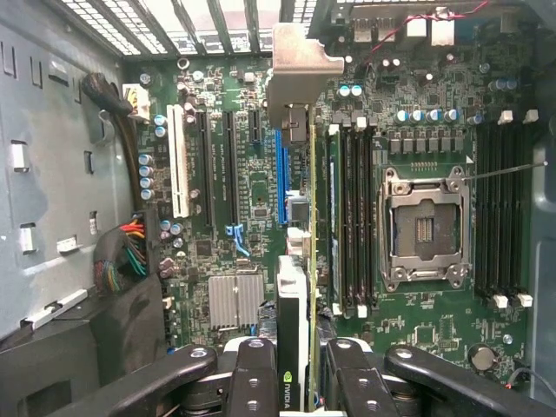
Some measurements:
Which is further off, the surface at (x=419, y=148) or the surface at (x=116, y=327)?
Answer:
the surface at (x=419, y=148)
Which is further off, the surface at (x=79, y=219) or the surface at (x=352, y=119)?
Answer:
the surface at (x=352, y=119)
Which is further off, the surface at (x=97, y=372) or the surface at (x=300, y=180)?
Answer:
the surface at (x=300, y=180)
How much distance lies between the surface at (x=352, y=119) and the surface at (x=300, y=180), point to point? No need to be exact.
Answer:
6 centimeters
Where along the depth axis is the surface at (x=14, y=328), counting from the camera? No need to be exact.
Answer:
15 centimeters
